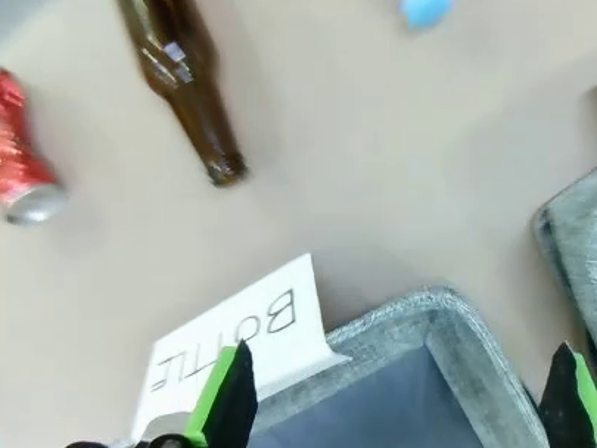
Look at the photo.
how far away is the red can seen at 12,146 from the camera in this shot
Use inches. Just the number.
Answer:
14.5
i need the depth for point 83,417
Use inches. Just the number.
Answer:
15.5
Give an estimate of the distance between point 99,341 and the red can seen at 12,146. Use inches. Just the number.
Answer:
6.5
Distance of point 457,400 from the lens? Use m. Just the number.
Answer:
0.326
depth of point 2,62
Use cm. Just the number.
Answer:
42.5
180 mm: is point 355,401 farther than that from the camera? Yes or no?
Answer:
Yes.
